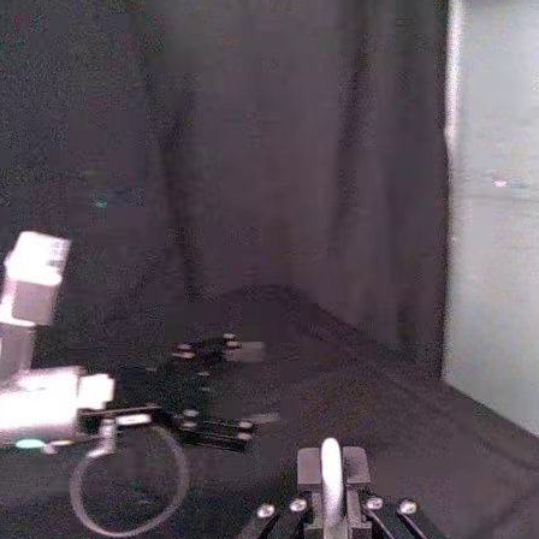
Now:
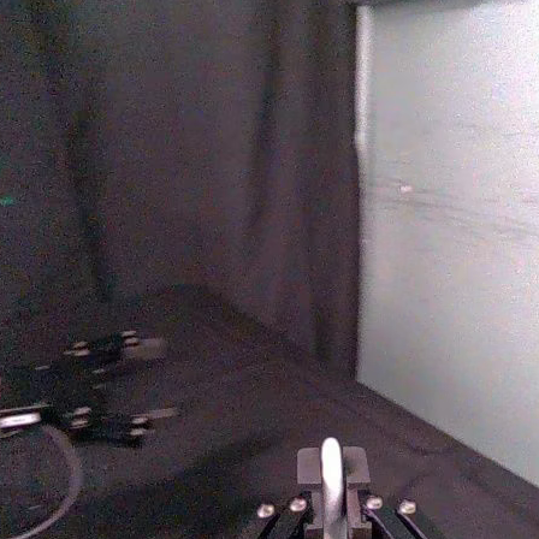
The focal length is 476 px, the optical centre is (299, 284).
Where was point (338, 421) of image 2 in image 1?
[436, 431]
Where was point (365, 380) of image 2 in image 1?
[453, 383]
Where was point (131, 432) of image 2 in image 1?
[237, 436]
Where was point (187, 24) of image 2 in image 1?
[274, 24]
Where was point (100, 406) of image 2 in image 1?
[206, 408]
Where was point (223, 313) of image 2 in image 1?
[309, 313]
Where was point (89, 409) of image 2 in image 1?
[198, 412]
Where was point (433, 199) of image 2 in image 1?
[531, 194]
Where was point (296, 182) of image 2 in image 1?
[382, 179]
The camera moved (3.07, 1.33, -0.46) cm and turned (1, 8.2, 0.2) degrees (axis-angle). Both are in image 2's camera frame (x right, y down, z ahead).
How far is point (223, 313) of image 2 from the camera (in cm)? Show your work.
Match in image 1: (309, 313)
Lens distortion: small
With the camera's turn undone = (309, 313) rotated by (-1, -8.2, -0.2) degrees = (241, 322)
Shift in x = 241 − 223 = 18 px
Pixels from centre = 241 − 299 = -58 px
Depth = (focal length × move right − pixels from centre × move ahead) ÷ shift = (476 × 3.07 − (-58) × (-0.46)) ÷ 18 = (1461.32 − 26.68) ÷ 18 = 1434.64 ÷ 18 = 79.7 cm
